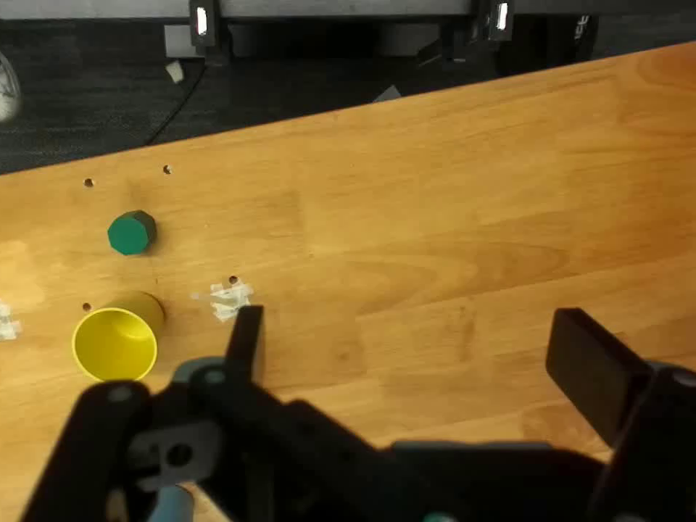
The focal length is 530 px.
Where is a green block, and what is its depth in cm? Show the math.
Location: (130, 230)
Edge pixels: (108, 238), (155, 227)
Size in pixels = √((155 - 108)² + (238 - 227)²) = 48 px
Real size ≈ 4.5 cm
Distance = focal length · real size / size in pixels = 530 · 4.5 / 48 = 49.7 cm
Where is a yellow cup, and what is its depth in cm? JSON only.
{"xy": [114, 341], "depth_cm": 55.6}
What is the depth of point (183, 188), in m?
0.540
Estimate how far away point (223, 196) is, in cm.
54.3
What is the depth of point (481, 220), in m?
0.557
